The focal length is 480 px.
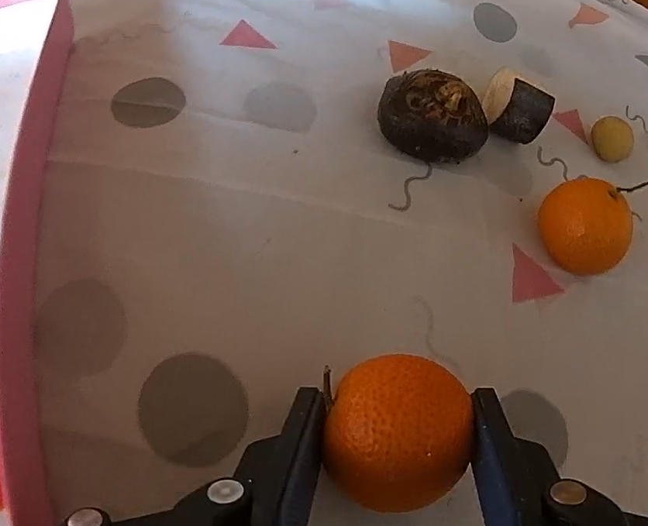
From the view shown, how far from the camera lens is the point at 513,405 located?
139 mm

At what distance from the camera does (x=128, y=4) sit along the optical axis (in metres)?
0.204

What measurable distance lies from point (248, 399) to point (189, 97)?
0.394 ft

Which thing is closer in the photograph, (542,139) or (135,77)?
(135,77)

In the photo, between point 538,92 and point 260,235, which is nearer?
point 260,235

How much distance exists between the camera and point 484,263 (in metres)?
0.166

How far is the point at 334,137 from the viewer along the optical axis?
183 millimetres

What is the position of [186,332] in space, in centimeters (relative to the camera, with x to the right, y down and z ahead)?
(-3.9, 1.9, 13.1)

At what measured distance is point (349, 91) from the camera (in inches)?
7.91

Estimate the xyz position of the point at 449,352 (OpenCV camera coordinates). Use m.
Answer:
(0.039, 0.028, 0.144)

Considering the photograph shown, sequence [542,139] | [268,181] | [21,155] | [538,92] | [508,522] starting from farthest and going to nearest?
[542,139]
[538,92]
[268,181]
[21,155]
[508,522]

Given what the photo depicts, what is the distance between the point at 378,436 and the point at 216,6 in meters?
0.216

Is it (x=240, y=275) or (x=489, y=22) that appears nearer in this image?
(x=240, y=275)

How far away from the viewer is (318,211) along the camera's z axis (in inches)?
6.39

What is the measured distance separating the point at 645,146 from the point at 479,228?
0.554 feet

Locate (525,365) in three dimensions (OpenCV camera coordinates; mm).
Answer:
(67, 35, 147)

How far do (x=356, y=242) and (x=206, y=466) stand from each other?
8.6cm

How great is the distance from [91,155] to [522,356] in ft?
0.547

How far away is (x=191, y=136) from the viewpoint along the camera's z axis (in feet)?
0.548

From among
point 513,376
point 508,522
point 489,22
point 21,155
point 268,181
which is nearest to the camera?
point 508,522

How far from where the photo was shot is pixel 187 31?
0.654ft

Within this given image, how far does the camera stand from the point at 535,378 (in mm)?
145

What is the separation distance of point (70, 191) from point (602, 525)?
17.1 cm
